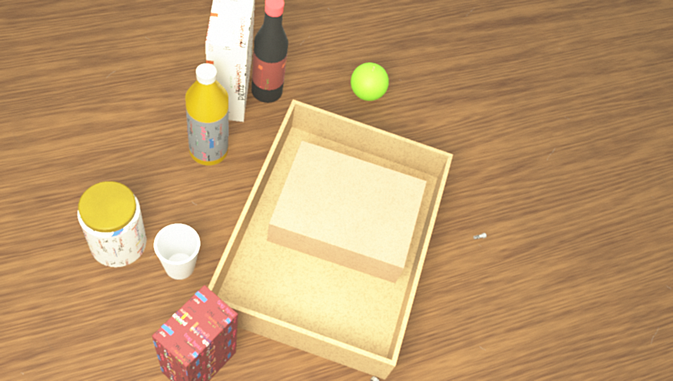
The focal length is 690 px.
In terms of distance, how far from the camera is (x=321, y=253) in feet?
3.74

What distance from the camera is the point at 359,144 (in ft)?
4.15

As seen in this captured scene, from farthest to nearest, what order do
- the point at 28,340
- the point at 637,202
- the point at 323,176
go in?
1. the point at 637,202
2. the point at 323,176
3. the point at 28,340

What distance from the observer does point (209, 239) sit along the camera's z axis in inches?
45.27

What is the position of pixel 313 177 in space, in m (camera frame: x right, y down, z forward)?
(-0.038, -0.022, 1.158)

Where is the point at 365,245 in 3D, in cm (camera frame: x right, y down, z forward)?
(4.7, 8.9, 110.8)

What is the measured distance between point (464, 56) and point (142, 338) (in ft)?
2.79

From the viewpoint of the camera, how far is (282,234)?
1123mm

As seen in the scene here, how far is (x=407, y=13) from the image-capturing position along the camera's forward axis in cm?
147.8

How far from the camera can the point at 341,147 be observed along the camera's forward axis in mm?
1277

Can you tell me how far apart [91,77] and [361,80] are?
50.3 centimetres

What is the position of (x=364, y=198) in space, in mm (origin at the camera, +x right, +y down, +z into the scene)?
(47, 13, 1152)

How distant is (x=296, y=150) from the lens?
1.26m

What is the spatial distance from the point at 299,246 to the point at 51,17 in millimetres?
683

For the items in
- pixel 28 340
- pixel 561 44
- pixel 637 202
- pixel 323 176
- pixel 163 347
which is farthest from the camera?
pixel 561 44

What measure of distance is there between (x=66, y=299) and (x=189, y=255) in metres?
0.20

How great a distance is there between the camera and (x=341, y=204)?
1.14 meters

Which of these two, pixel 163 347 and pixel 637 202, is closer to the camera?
pixel 163 347

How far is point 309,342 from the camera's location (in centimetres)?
103.8

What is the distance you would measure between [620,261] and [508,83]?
42.1 centimetres

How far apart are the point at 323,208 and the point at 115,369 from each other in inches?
15.85

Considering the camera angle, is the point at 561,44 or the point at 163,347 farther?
the point at 561,44
